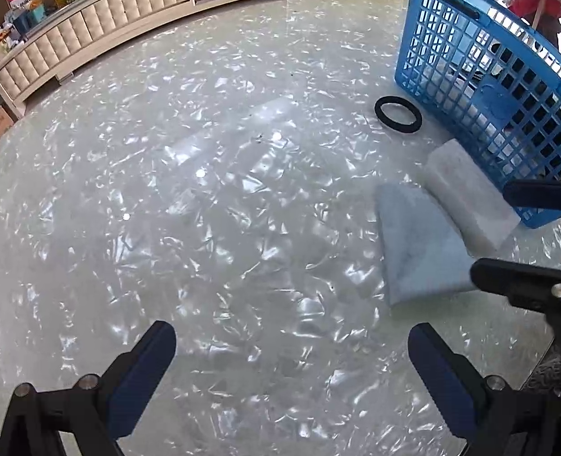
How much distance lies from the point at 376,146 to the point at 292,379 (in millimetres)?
184

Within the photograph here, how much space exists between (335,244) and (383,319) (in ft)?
0.189

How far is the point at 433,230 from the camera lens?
0.174 meters

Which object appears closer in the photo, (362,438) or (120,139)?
(362,438)

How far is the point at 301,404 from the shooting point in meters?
0.137

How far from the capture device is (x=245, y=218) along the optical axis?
18.4 cm

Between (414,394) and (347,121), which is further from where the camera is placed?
(347,121)

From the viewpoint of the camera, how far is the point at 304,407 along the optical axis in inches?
5.36

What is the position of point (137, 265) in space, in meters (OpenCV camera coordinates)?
(-0.097, 0.024, 0.169)

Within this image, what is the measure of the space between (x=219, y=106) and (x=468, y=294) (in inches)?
10.03

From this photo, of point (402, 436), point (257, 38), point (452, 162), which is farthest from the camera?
point (257, 38)

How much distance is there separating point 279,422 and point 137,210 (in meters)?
0.173

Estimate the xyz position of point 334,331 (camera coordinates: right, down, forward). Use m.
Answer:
(0.032, 0.062, 0.155)

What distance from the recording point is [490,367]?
0.455 feet

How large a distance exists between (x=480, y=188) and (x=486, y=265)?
11.1 centimetres

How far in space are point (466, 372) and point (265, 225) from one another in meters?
0.145

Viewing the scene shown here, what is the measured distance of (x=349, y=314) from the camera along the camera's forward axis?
0.159 metres

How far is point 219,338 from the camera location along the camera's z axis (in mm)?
152

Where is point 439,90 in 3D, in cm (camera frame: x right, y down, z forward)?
(14.2, -12.7, 19.7)

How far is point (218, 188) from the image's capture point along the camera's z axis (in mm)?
193

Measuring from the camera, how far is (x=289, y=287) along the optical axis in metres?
0.165

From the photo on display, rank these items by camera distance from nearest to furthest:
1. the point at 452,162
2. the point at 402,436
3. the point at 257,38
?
the point at 402,436 < the point at 452,162 < the point at 257,38
